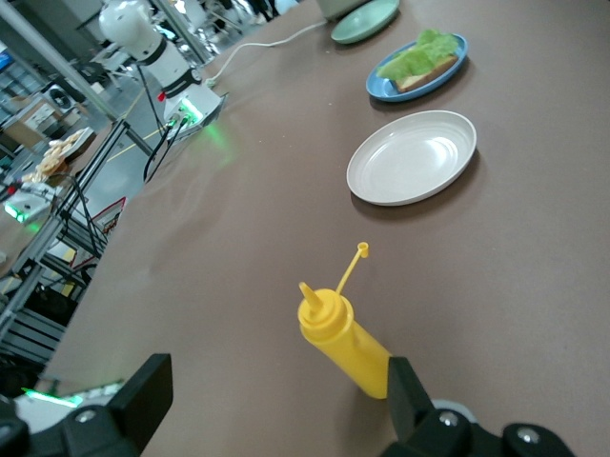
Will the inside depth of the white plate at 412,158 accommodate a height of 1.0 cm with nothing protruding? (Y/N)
Y

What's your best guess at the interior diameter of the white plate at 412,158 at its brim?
Around 18.9 cm

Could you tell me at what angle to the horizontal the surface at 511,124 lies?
Around 0 deg

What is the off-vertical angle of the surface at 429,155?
Around 89 deg

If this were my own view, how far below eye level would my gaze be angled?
Around 38 deg

